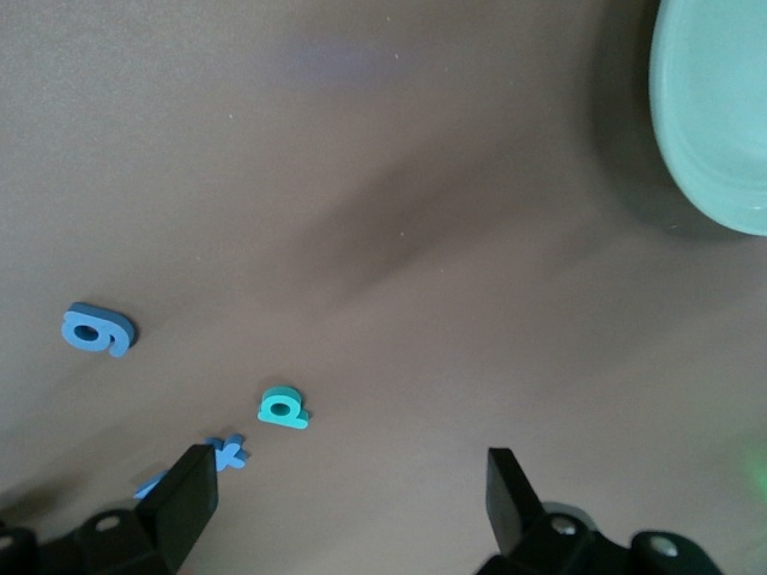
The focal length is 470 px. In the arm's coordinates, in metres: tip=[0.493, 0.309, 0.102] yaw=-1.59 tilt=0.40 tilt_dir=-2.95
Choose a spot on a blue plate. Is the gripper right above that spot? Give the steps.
Blue plate: at (710, 42)
Where the gripper would land: (347, 302)
Error right in the picture ≈ 0.167 m
Error up in the picture ≈ 0.127 m
Picture right, in the arm's axes = (cos(yaw), sin(yaw)) = (cos(-1.59), sin(-1.59)) = (-0.019, -1.000)
Picture up, in the arm's axes = (-sin(yaw), cos(yaw)) = (1.000, -0.019)
Move = error right × picture right + error up × picture up = 0.167 × (-0.019, -1.000) + 0.127 × (1.000, -0.019) = (0.124, -0.169) m
New position = tip + move = (0.493, 0.309) + (0.124, -0.169) = (0.617, 0.140) m
Distance to move = √(0.124² + (-0.169)²) = 0.210 m
Lined up (within 0.02 m)? 0.210 ≥ 0.02, so no
